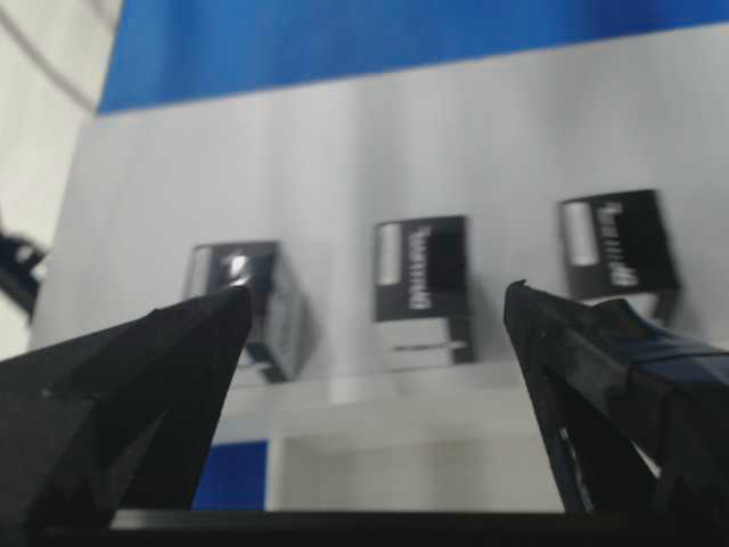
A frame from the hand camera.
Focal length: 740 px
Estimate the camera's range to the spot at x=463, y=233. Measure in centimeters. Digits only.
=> 36.3
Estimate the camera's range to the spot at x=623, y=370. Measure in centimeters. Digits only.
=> 9.9
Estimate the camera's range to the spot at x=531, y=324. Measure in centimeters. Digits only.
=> 13.7
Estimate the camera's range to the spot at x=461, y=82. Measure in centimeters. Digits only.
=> 48.8
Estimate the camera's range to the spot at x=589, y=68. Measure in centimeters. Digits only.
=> 47.4
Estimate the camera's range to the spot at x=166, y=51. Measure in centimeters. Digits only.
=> 66.0
